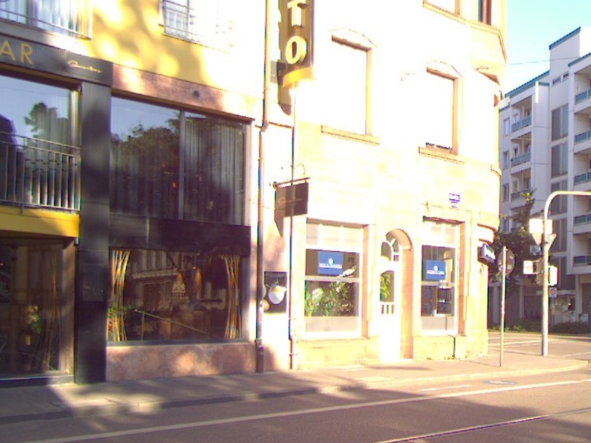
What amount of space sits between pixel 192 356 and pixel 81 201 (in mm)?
3351

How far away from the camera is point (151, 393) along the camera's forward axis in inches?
429

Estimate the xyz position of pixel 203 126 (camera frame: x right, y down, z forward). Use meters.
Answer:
(-1.76, -1.77, 14.74)

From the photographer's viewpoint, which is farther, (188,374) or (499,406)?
(188,374)

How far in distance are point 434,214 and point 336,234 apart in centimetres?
325

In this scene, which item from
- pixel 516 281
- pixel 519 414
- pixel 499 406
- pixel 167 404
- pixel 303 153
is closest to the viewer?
pixel 519 414

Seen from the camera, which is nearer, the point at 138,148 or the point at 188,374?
the point at 188,374

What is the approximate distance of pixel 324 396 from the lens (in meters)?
11.0

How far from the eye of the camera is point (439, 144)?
18.5 meters

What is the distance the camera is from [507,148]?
58.3 meters

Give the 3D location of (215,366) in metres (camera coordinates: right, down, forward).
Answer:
(-1.52, 2.71, 14.09)

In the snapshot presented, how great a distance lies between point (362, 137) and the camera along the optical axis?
1671 cm

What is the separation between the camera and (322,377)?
12.8 m

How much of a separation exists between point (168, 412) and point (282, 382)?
9.47 feet

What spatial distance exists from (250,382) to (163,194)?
4.06 metres

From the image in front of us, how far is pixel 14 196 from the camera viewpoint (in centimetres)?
1193

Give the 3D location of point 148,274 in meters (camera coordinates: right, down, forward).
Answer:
(-3.42, 1.23, 17.57)

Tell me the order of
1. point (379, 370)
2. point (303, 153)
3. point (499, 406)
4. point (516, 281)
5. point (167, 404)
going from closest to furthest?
point (499, 406) → point (167, 404) → point (379, 370) → point (303, 153) → point (516, 281)

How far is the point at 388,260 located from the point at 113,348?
722cm

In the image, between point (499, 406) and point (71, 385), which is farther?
point (71, 385)

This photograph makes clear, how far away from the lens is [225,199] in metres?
14.8

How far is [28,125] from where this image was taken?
12927 millimetres

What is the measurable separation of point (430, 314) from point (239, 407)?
916cm
